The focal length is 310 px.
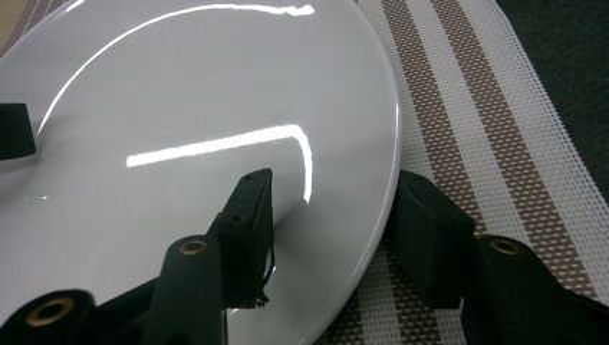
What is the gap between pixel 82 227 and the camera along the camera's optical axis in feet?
0.396

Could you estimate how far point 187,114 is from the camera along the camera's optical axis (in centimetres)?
13.6

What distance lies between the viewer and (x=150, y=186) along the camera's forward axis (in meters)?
0.122

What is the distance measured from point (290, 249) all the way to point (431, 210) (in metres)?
0.041

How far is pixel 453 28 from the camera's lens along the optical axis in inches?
5.61

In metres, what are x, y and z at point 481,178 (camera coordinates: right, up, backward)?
(0.063, -0.002, -0.111)

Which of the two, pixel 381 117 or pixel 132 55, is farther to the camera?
pixel 132 55

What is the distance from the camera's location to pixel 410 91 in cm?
13.3

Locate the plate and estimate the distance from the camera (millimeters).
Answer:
(178, 144), 129 millimeters

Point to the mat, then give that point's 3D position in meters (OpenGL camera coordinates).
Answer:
(487, 130), at (0.070, 0.016, -0.118)

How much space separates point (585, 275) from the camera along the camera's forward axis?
0.305 feet

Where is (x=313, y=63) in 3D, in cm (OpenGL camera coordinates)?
(0.4, 4.0, -11.5)

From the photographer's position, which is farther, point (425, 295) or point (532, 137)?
point (532, 137)

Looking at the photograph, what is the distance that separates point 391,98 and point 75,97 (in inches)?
6.46

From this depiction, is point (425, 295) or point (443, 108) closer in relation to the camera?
point (425, 295)

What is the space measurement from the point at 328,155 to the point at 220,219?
0.135 ft

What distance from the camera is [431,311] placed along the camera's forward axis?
9.7cm

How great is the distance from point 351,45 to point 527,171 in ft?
0.248

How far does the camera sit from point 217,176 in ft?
0.373
